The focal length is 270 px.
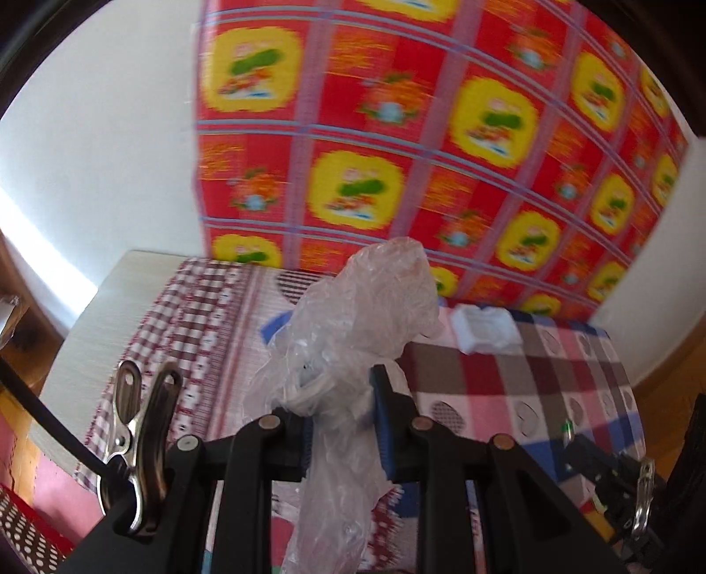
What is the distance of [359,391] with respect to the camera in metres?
0.104

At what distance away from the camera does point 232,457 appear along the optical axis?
0.060 metres

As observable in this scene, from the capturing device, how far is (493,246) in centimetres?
37.6

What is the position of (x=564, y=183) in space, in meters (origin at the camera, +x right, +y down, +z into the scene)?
(0.316, -0.170, 0.273)

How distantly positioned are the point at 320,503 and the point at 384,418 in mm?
51

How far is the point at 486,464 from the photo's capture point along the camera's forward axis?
6.3 centimetres

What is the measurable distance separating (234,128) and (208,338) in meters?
0.271

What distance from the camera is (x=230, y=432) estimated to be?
25.2cm

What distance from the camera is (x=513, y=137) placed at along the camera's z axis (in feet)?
0.812

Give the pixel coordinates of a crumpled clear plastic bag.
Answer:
[366, 309]

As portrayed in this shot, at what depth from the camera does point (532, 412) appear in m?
0.316

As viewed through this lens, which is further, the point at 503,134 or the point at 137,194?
the point at 137,194

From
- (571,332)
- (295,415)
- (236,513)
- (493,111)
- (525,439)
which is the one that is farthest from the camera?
(571,332)

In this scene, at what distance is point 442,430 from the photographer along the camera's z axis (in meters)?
0.073

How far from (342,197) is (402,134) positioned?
11.4cm

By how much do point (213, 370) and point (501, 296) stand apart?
0.489 m

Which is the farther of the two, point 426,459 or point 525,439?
point 525,439

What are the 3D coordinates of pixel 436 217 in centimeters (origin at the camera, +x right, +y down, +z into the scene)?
(12.4, -11.5, 35.1)
